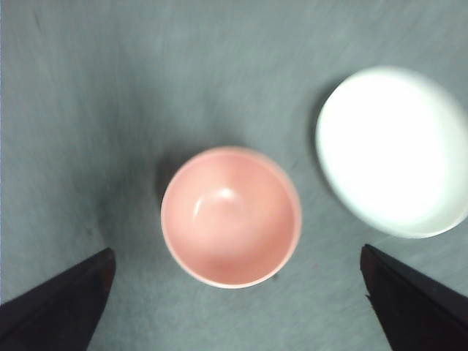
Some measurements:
Input: Would a ruler show the bowl as wider than 2.9 inches? Reply YES or NO.
Output: YES.
Input: Range to the bowl in inches? A rough figure will do. Number only.
Output: 13
Input: Judging from the image, how far is the plate near (x=395, y=150) from the bowl near (x=231, y=216) in inches? A rough figure will do. Number only.
Output: 9
